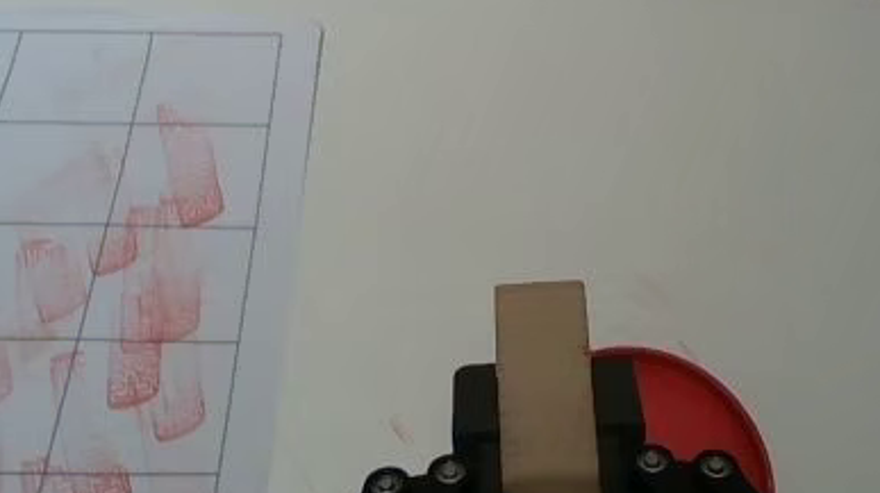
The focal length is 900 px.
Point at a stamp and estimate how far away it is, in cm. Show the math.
Position in the image: (546, 396)
Edge pixels: (498, 416), (591, 409)
Span in the image = √((591 − 498)² + (416 − 409)²) = 93 px
True span ≈ 1.7 cm
Depth = focal length × true span / span in the image = 900 × 1.7 / 93 = 16.5 cm
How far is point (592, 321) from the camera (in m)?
0.238
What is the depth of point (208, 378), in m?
0.225
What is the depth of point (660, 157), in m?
0.261
